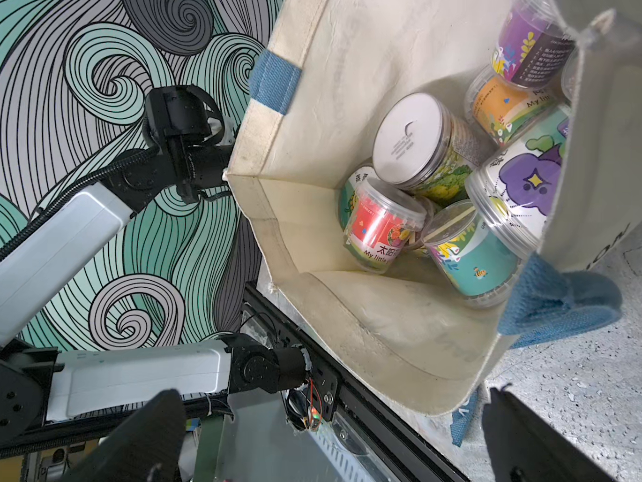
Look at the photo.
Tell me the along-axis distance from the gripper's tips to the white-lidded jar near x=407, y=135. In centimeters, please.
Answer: 25.3 centimeters
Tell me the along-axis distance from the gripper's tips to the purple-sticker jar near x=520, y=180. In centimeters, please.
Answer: 16.0 centimeters
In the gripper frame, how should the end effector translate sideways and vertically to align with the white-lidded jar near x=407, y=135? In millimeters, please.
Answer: right 78 millimeters and up 28 millimeters
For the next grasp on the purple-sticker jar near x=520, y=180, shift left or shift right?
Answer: right
